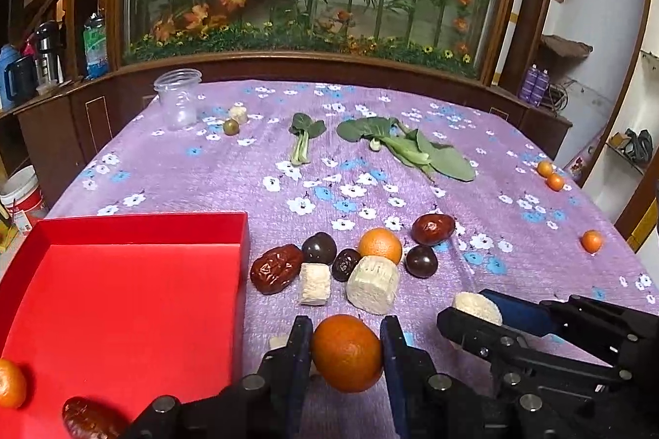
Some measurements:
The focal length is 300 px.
Is the red date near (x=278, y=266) narrower than 13 millimeters or not?
Options: Yes | No
Answer: No
To bring the red date to the red tray near (x=126, y=310), should the robot move it toward the left or the right side of the image?
Options: right | left
Answer: left
